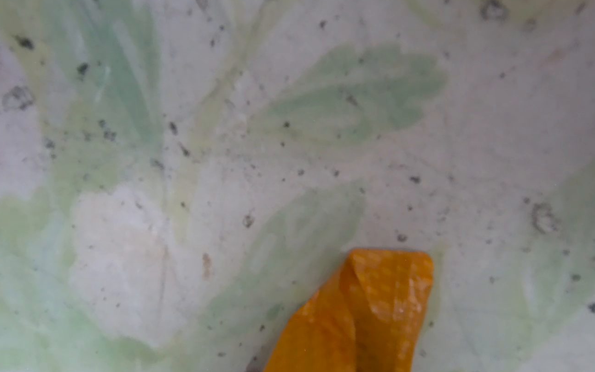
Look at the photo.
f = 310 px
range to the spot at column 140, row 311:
8.6 cm
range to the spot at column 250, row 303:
8.7 cm
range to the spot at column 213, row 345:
8.9 cm
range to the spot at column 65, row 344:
8.8 cm
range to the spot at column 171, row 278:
8.5 cm
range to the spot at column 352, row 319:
8.3 cm
